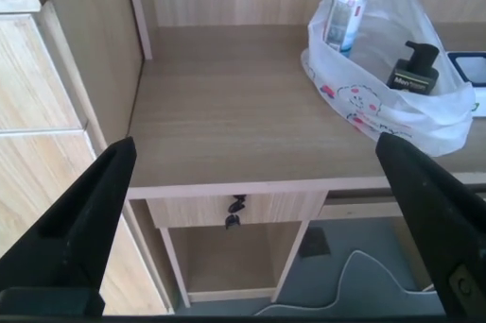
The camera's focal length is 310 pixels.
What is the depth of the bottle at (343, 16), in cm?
50.4
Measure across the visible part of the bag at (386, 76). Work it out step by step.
Actual size: about 20.0 cm
Opposite edges: (335, 109), (440, 42)
Size in the image = sqrt((440 - 335)^2 + (109 - 42)^2) = 125 px
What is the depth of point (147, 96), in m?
0.55
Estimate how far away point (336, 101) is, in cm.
51.6
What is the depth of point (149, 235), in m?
0.60
